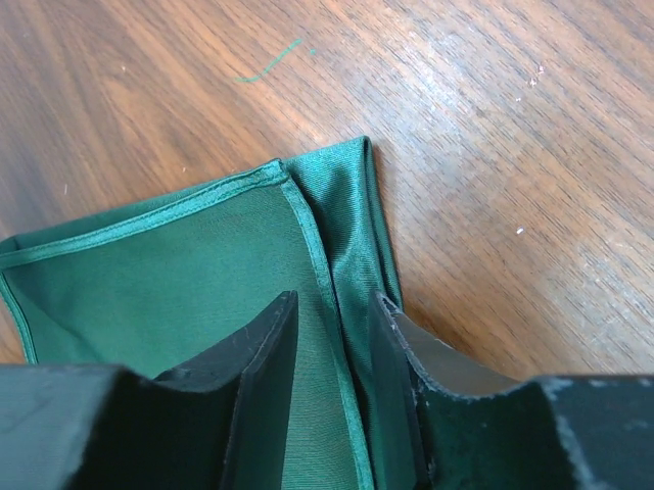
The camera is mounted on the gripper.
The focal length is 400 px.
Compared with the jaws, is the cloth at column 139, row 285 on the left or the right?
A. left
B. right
A.
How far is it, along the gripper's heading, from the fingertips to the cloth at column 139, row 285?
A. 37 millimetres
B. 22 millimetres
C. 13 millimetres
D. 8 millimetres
A.
